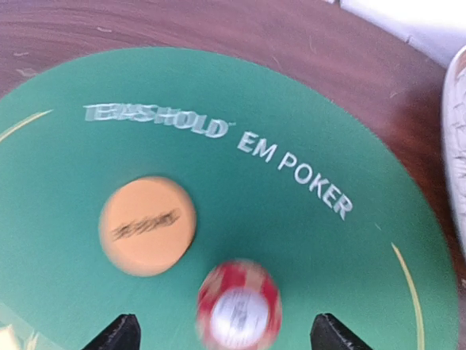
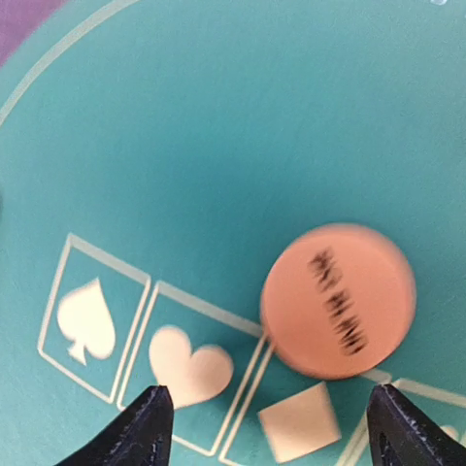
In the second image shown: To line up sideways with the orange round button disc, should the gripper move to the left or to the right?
Right
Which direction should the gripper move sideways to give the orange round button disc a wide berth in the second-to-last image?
Right
